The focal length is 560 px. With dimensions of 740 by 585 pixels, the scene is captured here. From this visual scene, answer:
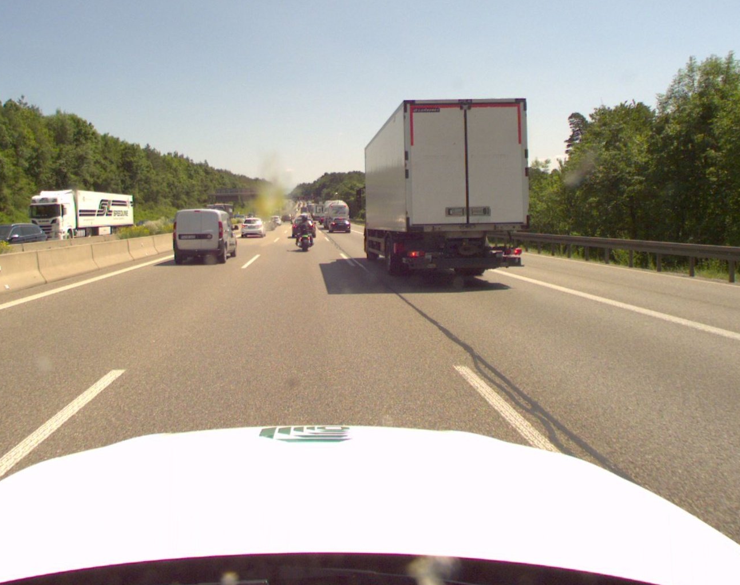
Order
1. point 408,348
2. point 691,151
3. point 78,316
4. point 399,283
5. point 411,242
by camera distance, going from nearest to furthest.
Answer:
point 408,348
point 78,316
point 399,283
point 411,242
point 691,151

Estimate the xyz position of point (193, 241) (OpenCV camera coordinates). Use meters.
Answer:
(-5.84, -1.62, 17.44)

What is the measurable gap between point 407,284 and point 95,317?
668 centimetres

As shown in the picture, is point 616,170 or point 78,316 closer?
point 78,316

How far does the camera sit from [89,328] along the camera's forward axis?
7463 mm

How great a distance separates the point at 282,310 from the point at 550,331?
13.2 feet

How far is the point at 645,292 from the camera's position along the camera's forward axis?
450 inches

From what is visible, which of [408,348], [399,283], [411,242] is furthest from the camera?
[411,242]

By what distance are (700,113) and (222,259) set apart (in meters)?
21.3

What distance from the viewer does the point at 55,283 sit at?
42.4 feet

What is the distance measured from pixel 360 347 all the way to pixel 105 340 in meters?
3.25

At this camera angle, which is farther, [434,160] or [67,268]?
[67,268]

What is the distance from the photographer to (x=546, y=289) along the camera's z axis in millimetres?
11797

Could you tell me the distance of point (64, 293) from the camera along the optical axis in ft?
36.0

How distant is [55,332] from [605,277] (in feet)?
39.6

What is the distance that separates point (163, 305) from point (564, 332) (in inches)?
253

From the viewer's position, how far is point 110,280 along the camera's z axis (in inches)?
529

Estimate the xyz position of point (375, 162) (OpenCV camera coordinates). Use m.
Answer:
(0.07, -3.79, 16.19)

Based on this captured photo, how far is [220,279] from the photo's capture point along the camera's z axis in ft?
45.1

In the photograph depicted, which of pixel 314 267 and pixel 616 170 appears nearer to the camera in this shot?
pixel 314 267

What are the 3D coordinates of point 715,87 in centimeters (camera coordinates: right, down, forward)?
(1517, -912, 2605)

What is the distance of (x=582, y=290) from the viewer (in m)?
11.7

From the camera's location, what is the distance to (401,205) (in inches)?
487
